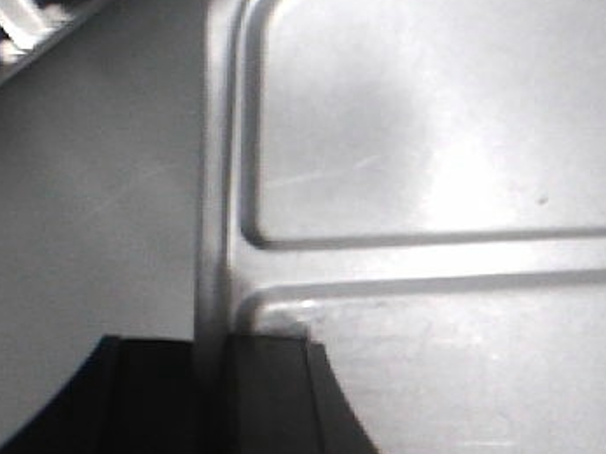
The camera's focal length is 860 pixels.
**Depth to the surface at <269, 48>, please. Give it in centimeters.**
12.8 centimeters

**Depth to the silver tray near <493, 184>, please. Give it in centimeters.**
14.4 centimeters

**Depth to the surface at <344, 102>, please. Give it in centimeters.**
13.2 centimeters

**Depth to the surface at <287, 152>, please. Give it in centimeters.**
13.1 centimeters

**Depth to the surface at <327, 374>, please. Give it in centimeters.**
11.1 centimeters

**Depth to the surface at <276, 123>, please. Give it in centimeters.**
13.0 centimeters

